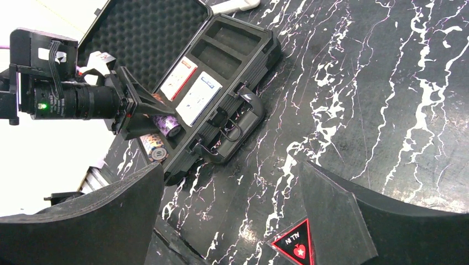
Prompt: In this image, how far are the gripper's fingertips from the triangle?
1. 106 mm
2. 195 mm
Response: 2

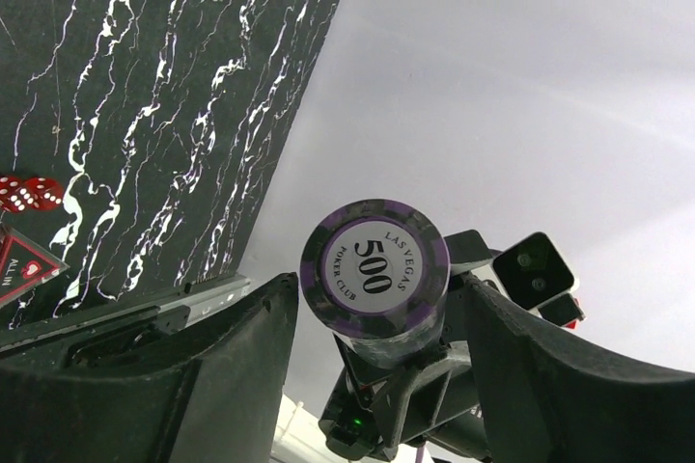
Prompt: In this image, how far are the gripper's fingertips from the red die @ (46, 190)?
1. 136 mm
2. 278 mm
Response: 2

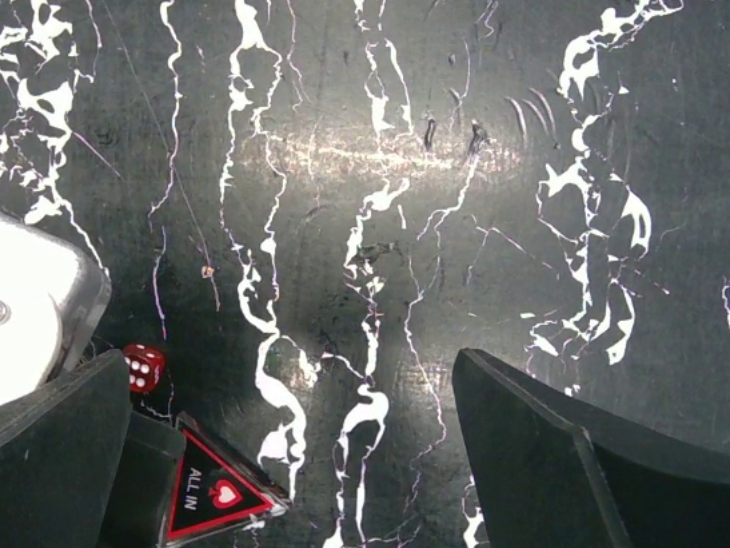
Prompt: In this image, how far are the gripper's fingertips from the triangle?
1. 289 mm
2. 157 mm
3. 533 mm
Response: 2

